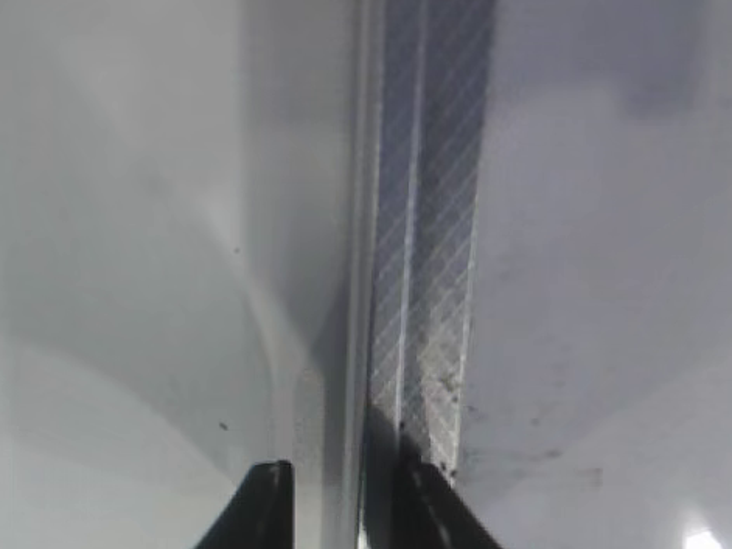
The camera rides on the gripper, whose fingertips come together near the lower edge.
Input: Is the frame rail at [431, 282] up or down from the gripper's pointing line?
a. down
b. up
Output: b.
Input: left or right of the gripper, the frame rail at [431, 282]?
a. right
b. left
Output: a.
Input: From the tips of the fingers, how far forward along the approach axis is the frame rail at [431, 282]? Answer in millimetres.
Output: 7 mm.
